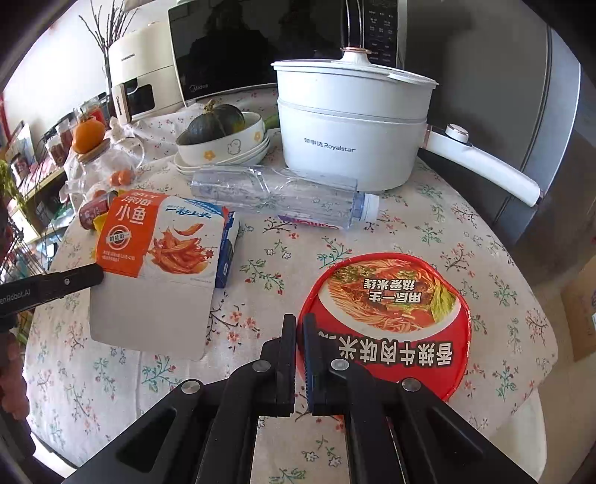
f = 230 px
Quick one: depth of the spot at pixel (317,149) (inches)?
Approximately 10.2in.
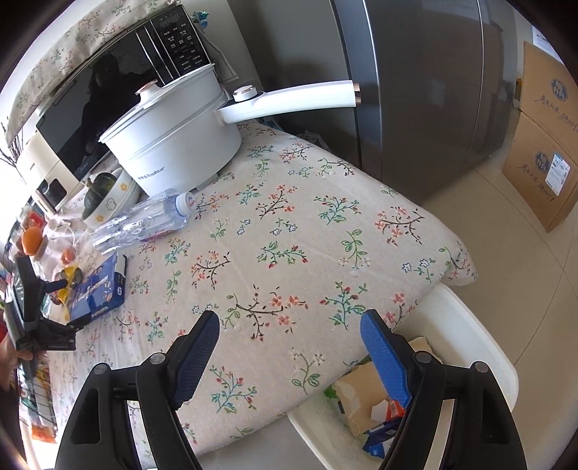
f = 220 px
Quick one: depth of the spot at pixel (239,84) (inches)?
Approximately 25.5in.
